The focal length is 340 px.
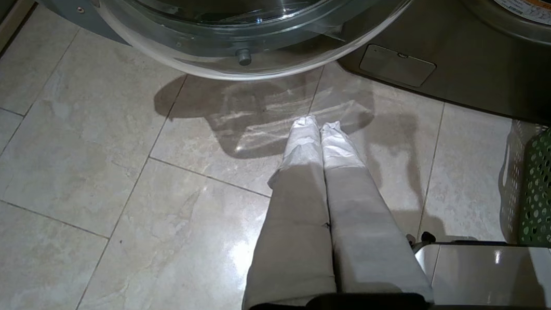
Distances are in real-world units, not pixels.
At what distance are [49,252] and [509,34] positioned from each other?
108.8 centimetres

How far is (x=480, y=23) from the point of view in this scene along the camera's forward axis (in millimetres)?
609

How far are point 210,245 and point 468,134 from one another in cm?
72.1

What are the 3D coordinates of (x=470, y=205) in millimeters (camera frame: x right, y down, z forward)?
(482, 125, 813)

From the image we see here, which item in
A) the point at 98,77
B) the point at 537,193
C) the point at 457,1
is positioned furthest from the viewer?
the point at 98,77

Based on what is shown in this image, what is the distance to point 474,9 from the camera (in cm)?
59.0

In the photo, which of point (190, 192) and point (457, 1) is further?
point (190, 192)

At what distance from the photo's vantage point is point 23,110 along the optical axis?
90.3 centimetres

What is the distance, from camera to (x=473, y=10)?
59.0 centimetres

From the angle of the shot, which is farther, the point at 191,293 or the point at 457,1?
the point at 191,293

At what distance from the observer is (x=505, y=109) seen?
0.842 metres

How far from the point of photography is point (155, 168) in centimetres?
85.3

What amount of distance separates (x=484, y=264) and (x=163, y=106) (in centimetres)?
79.6

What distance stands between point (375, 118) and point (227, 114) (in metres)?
0.393

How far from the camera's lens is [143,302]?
2.524 feet

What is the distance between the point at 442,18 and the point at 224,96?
547 millimetres

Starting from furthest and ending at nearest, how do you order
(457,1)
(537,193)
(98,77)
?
(98,77) > (537,193) > (457,1)

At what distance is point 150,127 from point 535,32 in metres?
0.872

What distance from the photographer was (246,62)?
1.334 ft

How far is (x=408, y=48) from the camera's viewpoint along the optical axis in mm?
738

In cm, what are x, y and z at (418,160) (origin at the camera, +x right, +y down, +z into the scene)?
(36.6, 1.4, 84.9)

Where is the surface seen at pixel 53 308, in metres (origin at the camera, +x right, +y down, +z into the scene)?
(-0.497, 0.343, 0.768)

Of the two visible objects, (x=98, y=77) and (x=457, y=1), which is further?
(x=98, y=77)
